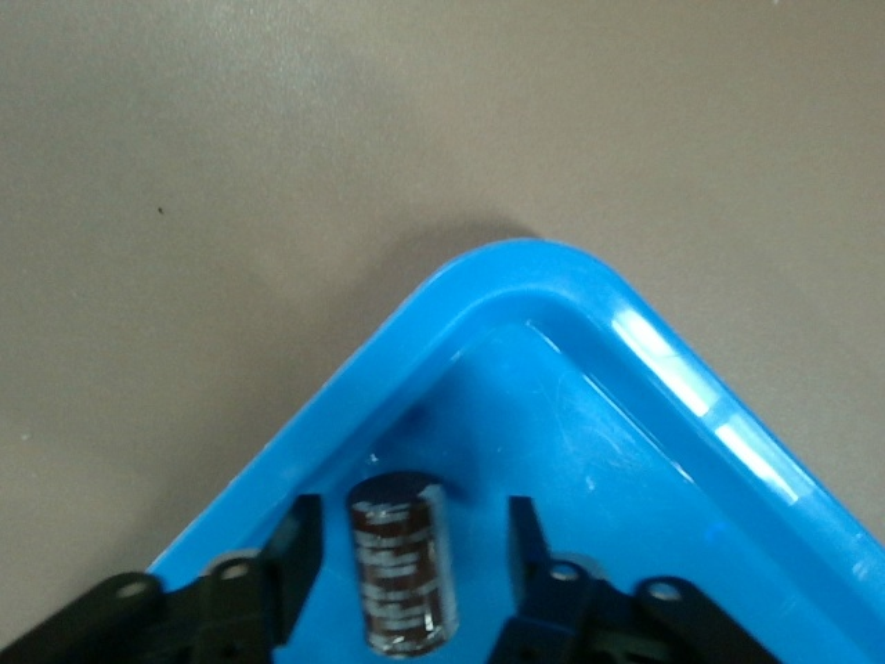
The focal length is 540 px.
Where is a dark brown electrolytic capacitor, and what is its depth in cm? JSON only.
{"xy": [401, 560], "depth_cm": 15.3}
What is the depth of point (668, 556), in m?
0.180
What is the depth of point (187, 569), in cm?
15.0
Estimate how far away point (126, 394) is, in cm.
17.5
